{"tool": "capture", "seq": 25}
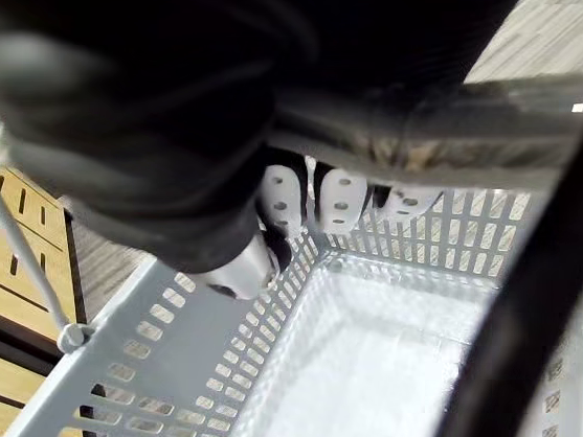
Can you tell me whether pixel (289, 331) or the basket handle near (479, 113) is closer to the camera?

The basket handle near (479, 113), I think.

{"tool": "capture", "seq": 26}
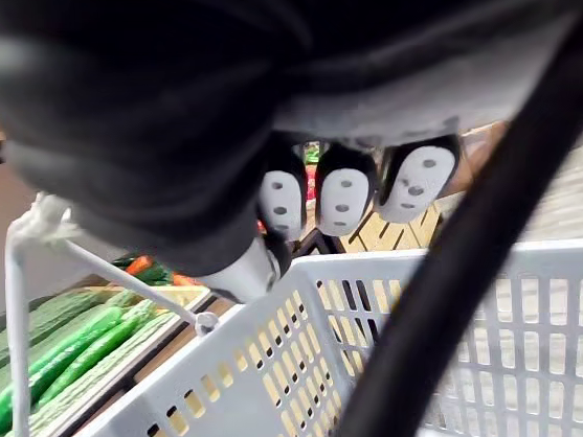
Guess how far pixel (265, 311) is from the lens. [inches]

I'd estimate 10.4 inches.

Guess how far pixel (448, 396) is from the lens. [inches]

Close to 11.0 inches.

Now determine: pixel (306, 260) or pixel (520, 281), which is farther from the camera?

Pixel (306, 260) lies farther out.

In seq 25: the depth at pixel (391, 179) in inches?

Roughly 2.8 inches.

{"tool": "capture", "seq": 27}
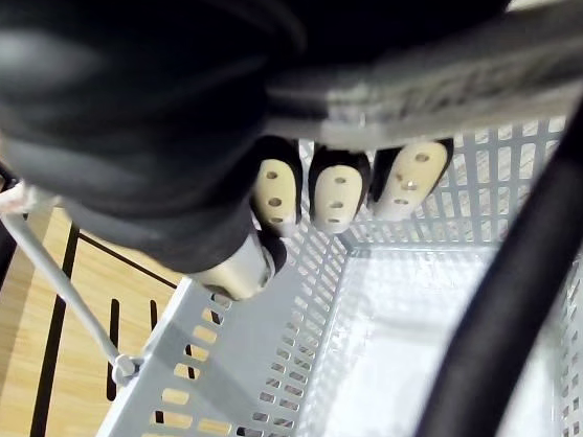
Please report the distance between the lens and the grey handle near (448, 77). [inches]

Roughly 2.2 inches.

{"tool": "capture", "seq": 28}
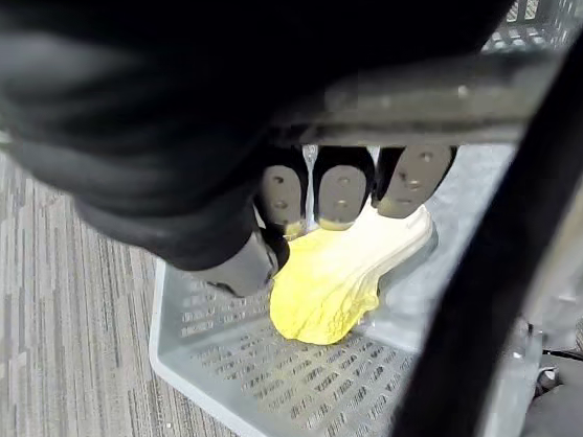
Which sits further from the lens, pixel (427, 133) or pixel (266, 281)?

Pixel (266, 281) is the farther one.

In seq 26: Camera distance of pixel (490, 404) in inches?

Maybe 10.1 inches.

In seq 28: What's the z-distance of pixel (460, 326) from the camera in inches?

2.5 inches from the camera.

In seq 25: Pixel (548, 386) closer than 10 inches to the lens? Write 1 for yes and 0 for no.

1

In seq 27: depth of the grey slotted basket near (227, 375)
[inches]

Roughly 8.7 inches.

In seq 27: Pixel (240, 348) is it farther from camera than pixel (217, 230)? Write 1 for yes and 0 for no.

1

